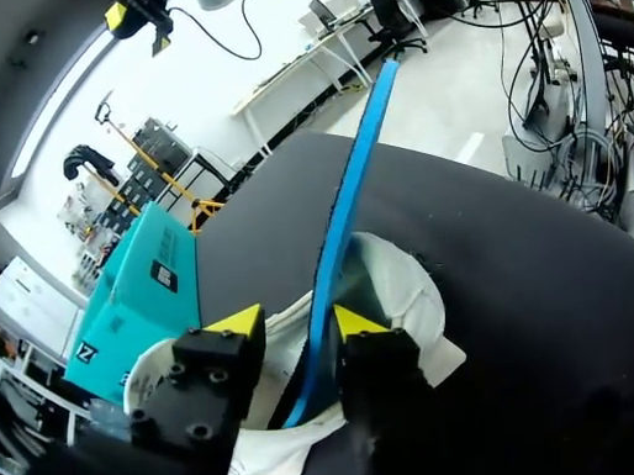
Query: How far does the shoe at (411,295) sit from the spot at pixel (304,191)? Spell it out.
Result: Thirty-four centimetres.
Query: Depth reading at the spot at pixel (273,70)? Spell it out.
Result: Two hundred forty-seven centimetres.
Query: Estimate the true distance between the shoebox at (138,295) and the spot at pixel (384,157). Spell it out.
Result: Forty-one centimetres.
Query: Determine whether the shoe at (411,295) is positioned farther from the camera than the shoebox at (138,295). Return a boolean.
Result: False
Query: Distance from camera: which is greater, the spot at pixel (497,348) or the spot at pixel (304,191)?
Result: The spot at pixel (304,191).
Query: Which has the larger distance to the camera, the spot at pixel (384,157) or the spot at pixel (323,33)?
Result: The spot at pixel (323,33).
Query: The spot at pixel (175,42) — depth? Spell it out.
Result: One hundred ninety-four centimetres.
